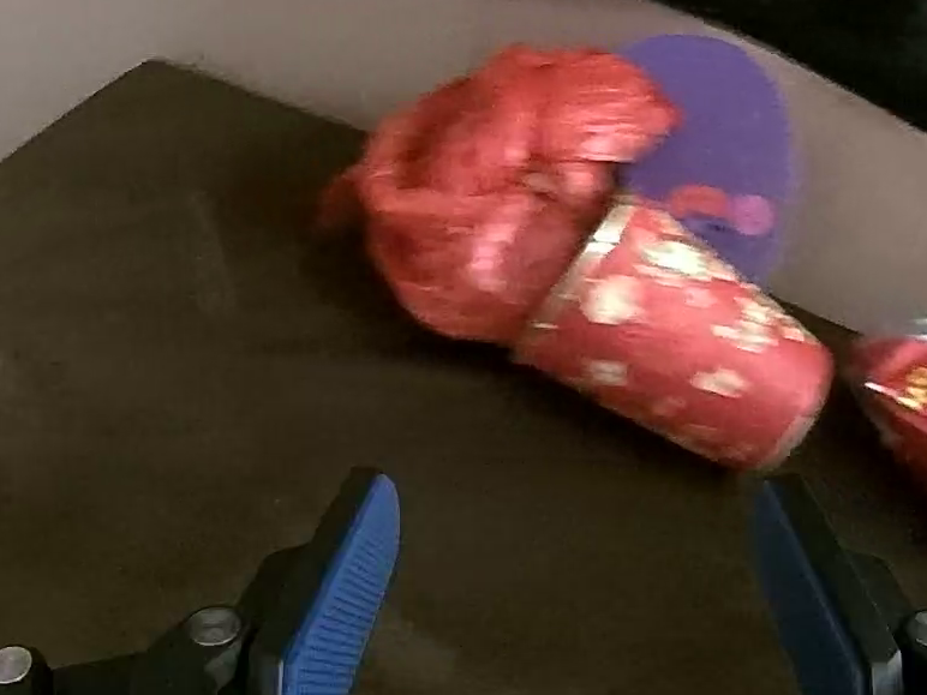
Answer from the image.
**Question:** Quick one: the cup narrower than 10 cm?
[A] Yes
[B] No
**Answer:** A

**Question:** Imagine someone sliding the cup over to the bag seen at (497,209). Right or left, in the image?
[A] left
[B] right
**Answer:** A

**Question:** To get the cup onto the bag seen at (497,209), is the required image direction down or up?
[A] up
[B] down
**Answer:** A

